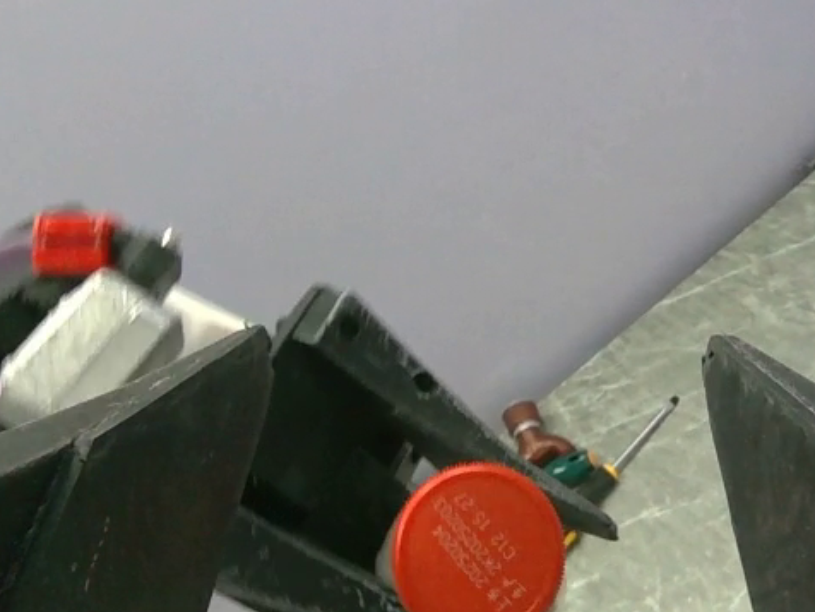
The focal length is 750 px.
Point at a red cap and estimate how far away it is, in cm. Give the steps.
Location: (480, 532)
Edges: (392, 556), (564, 556)
Apparent span = 564 - 392 = 172 px
Real span ≈ 4.0 cm
Distance from the camera = focal length * real span / apparent span = 750 * 4.0 / 172 = 17.4 cm
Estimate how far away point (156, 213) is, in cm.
56.5
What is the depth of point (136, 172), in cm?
54.8
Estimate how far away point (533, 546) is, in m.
0.173
